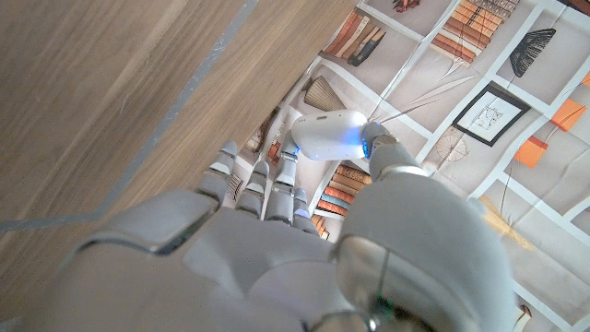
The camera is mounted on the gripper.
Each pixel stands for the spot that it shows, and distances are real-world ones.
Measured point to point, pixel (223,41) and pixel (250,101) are 6 in apart.
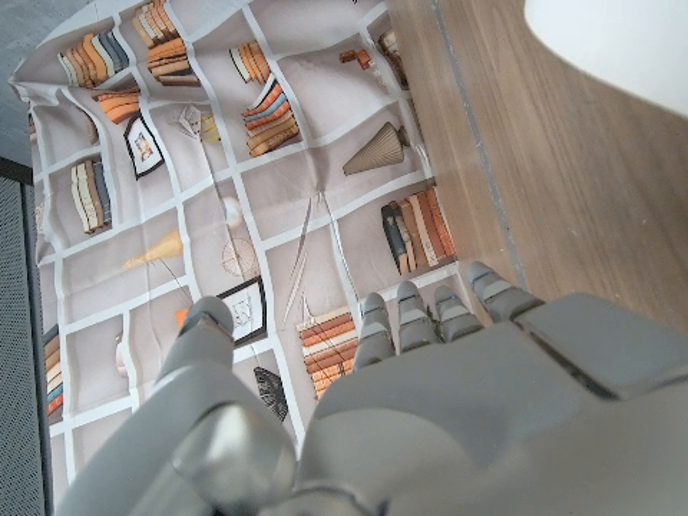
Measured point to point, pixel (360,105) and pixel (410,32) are 6 in apart.
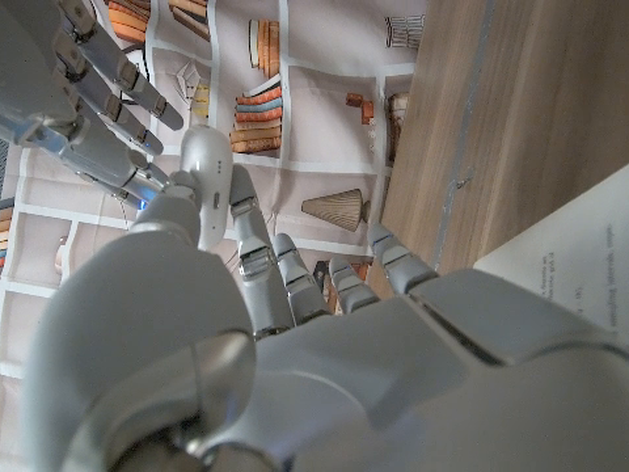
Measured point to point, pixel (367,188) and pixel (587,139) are 16 in apart.
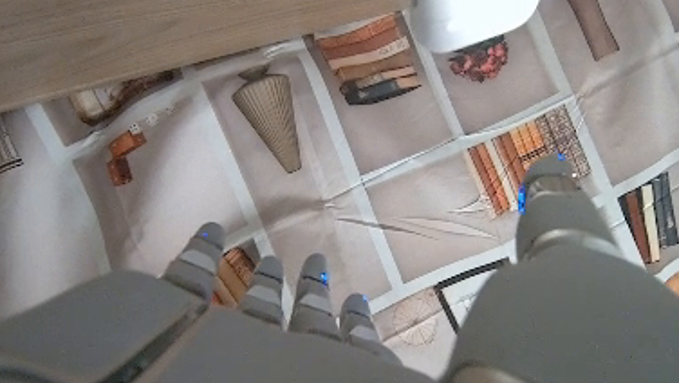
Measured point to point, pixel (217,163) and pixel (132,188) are 4 in apart.
